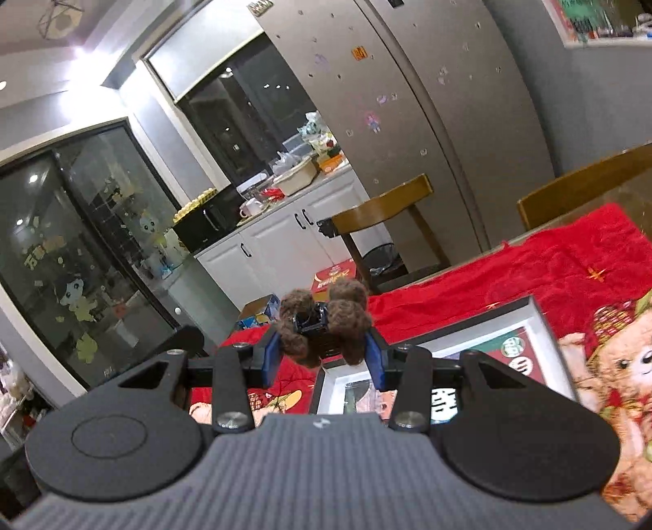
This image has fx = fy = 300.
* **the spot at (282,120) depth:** 201.0 cm
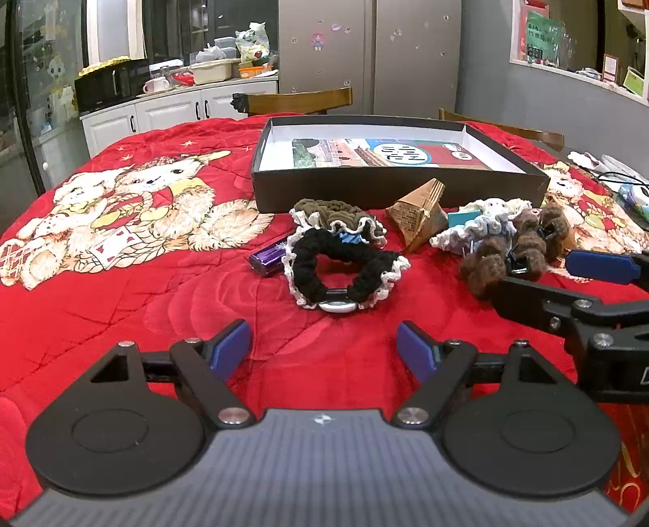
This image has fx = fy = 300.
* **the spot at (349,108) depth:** 136.3 cm
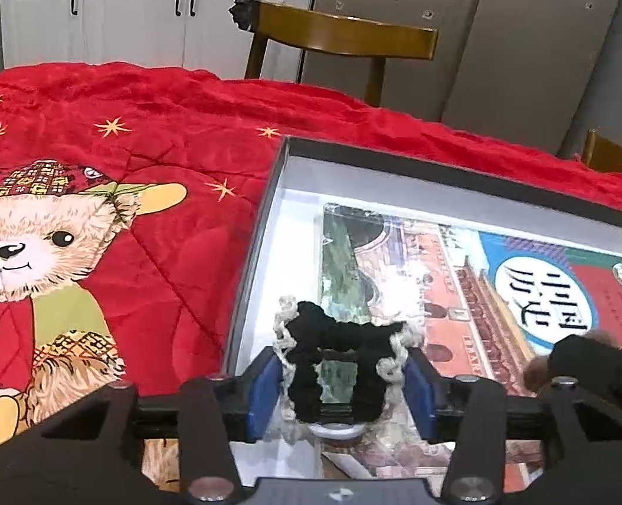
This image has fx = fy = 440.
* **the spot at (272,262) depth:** 23.4 cm
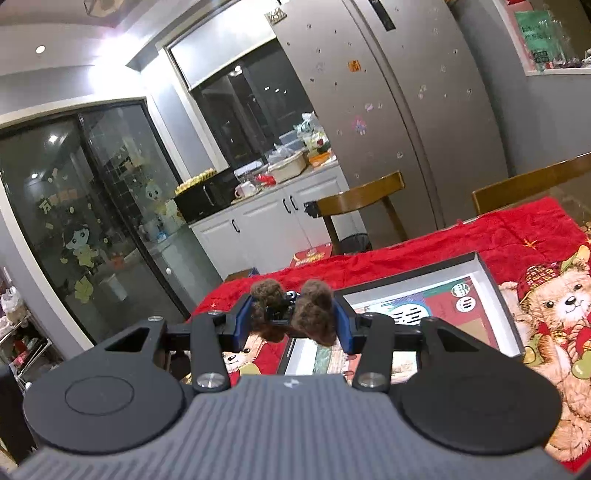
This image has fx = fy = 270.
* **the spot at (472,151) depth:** 117.1 cm
